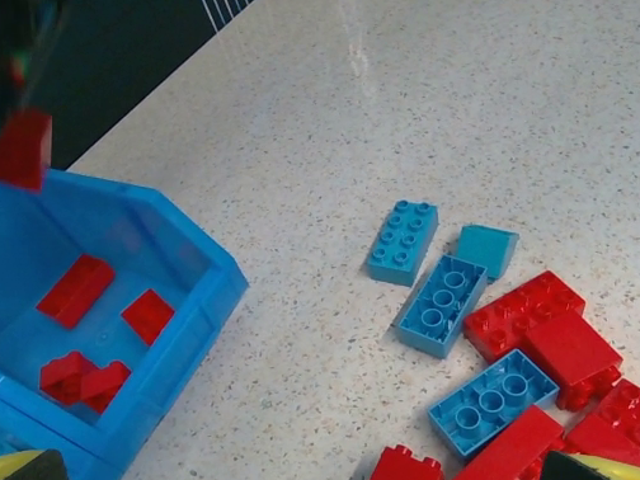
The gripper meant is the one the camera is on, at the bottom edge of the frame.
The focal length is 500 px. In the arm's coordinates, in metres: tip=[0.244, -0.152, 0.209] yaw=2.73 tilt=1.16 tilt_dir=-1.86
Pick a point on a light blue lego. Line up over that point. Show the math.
Light blue lego: pixel (429, 329)
Spot straight below the gripper: below the image
Gap right in the image ≈ 0.032 m
Gap up in the image ≈ 0.145 m
Image right, in the arm's axes = (cos(yaw), sin(yaw)) = (cos(2.73), sin(2.73)) = (-0.916, 0.400)
Image up, in the arm's axes = (-sin(yaw), cos(yaw)) = (-0.400, -0.916)
Move = gap right · image right + gap up · image up = 0.032 · (-0.916, 0.400) + 0.145 · (-0.400, -0.916) = (-0.087, -0.120) m
Goal = tip + move = (0.244, -0.152) + (-0.087, -0.120) = (0.157, -0.272) m
Distance to move = √((-0.087)² + (-0.120)²) = 0.148 m
Already lined up (within 0.02 m)? 0.148 ≥ 0.02, so no
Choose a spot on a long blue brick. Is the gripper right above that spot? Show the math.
Long blue brick: pixel (406, 231)
Spot straight below the gripper: below the image
Gap right in the image ≈ 0.029 m
Gap up in the image ≈ 0.231 m
Image right, in the arm's axes = (cos(yaw), sin(yaw)) = (cos(2.73), sin(2.73)) = (-0.916, 0.400)
Image up, in the arm's axes = (-sin(yaw), cos(yaw)) = (-0.400, -0.916)
Move = gap right · image right + gap up · image up = 0.029 · (-0.916, 0.400) + 0.231 · (-0.400, -0.916) = (-0.119, -0.200) m
Goal = tip + move = (0.244, -0.152) + (-0.119, -0.200) = (0.125, -0.352) m
Distance to move = √((-0.119)² + (-0.200)²) = 0.233 m
Lined up (within 0.02 m)? 0.233 ≥ 0.02, so no
